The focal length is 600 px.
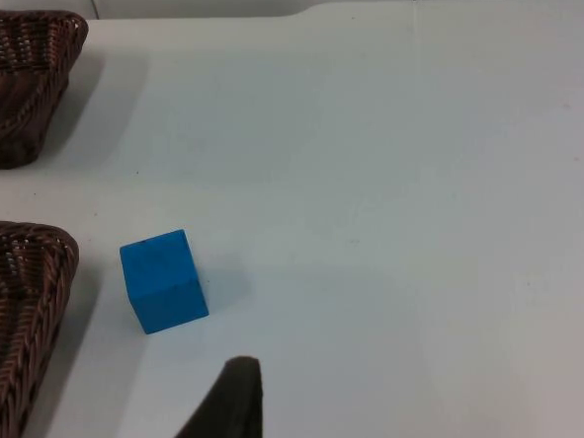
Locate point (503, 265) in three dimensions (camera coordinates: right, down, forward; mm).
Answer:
(162, 36, 464)

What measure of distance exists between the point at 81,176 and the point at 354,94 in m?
0.278

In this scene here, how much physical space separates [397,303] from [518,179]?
170 mm

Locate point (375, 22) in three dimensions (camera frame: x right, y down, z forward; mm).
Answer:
(95, -226, 702)

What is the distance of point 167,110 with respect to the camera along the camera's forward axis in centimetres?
61.7

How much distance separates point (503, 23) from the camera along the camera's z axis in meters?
0.682

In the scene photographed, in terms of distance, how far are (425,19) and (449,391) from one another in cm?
45.7

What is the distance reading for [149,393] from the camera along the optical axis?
0.412 m

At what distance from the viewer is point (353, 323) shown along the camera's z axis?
0.438m

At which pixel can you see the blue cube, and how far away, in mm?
(162, 281), 416 mm

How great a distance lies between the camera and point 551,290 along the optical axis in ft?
1.465

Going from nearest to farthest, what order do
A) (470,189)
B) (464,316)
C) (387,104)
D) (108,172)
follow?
(464,316) < (470,189) < (108,172) < (387,104)

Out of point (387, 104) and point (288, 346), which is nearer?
point (288, 346)

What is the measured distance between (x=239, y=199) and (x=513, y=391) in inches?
10.46

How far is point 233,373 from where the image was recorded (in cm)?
10.5

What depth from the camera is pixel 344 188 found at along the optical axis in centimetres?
52.9

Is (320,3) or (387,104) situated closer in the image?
(387,104)

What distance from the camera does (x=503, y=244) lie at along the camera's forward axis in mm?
478
